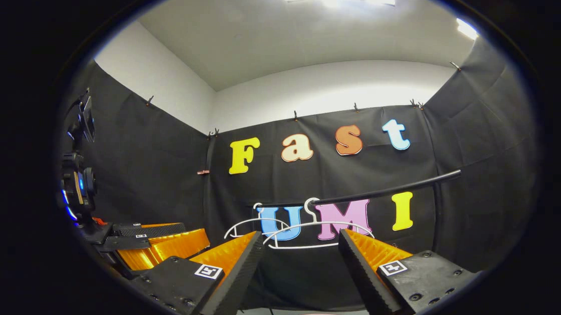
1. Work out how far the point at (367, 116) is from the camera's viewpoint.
Depth: 1092 millimetres.
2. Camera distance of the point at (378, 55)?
I'd estimate 1577 millimetres.
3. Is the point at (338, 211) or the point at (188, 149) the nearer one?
Should be the point at (338, 211).
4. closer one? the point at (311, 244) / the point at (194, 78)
The point at (311, 244) is the nearer one.
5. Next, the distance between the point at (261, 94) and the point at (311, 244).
Looks like 2002 millimetres.
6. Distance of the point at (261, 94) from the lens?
Around 1989 millimetres.
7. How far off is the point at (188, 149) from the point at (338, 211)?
Straight line: 1237 millimetres.
